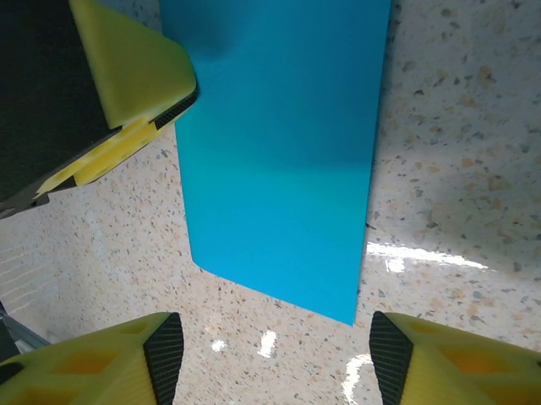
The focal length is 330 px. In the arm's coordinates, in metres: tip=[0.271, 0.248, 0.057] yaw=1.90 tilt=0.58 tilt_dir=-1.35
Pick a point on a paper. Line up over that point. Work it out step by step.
Paper: pixel (279, 152)
Going straight down, the gripper lands at: (344, 251)
Offset right in the image ≈ -0.029 m
Offset up in the image ≈ 0.038 m
Image right, in the arm's axes = (cos(yaw), sin(yaw)) = (cos(1.90), sin(1.90)) = (-0.323, 0.946)
Image up, in the arm's axes = (-sin(yaw), cos(yaw)) = (-0.946, -0.323)
Move = offset right * image right + offset up * image up = -0.029 * (-0.323, 0.946) + 0.038 * (-0.946, -0.323) = (-0.027, -0.040) m
Goal = tip + move = (0.271, 0.248) + (-0.027, -0.040) = (0.244, 0.208) m
Distance to move = sqrt((-0.027)^2 + (-0.040)^2) = 0.048 m
Lined up before moving (within 0.02 m)? 0.048 >= 0.02, so no
